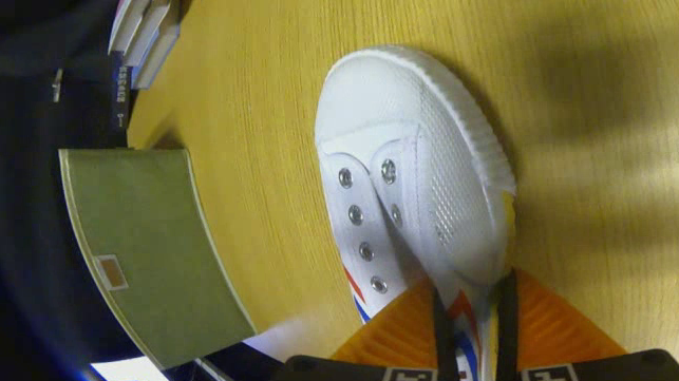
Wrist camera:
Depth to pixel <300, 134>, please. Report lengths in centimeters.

Close to 24.1 centimeters.

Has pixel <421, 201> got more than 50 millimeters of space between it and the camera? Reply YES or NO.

YES

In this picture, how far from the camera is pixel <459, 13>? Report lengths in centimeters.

I'd estimate 14.0 centimeters.

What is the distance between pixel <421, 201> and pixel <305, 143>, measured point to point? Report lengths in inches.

Close to 5.3 inches.

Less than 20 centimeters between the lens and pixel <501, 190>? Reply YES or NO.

YES

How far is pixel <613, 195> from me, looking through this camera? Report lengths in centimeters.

It's 11.0 centimeters away.

